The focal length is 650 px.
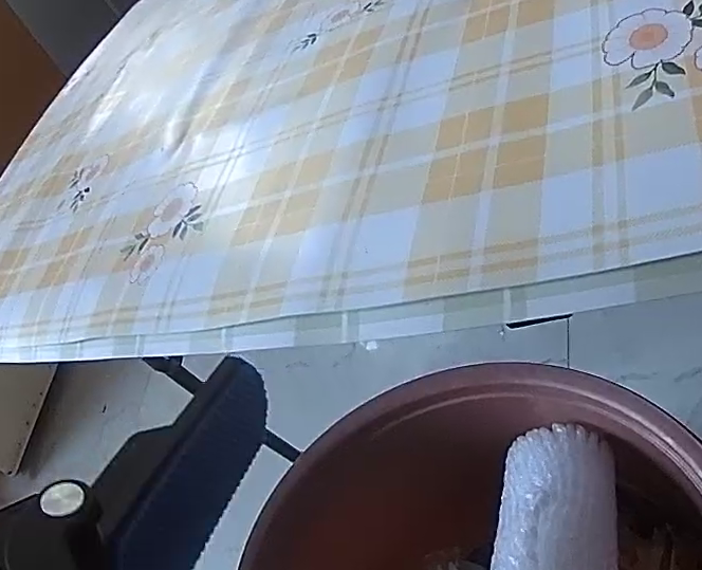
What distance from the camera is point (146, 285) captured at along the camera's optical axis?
1.098 ft

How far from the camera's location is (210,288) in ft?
0.978

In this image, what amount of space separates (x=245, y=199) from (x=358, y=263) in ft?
0.332

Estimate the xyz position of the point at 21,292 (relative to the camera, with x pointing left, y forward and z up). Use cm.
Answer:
(25.0, 44.6, -1.5)

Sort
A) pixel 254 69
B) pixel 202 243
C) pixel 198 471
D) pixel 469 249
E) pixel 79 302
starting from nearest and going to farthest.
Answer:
pixel 198 471
pixel 469 249
pixel 202 243
pixel 79 302
pixel 254 69

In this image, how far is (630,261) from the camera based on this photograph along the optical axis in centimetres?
17.9

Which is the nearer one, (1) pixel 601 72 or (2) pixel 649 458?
(1) pixel 601 72

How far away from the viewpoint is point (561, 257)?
0.642 ft

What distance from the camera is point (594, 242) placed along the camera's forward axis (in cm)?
19.1

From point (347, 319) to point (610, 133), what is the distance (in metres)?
0.117

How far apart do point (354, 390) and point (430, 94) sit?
65.3 cm

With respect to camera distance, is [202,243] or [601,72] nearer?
[601,72]

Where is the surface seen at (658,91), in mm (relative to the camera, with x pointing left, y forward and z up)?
(-110, 209, 69)

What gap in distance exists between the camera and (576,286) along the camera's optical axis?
0.191 metres

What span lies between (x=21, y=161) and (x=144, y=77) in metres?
0.231

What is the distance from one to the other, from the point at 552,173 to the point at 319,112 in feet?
0.514

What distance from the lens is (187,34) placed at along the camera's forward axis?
58.7 cm

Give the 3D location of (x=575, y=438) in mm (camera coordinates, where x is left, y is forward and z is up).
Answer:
(-105, 297, -77)

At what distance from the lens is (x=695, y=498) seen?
24.2 centimetres

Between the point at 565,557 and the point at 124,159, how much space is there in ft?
1.295

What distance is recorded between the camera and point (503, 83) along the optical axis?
26.3 cm

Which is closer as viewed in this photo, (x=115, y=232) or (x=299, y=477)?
(x=299, y=477)

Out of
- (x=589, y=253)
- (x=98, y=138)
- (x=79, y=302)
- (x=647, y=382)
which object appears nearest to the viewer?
(x=589, y=253)
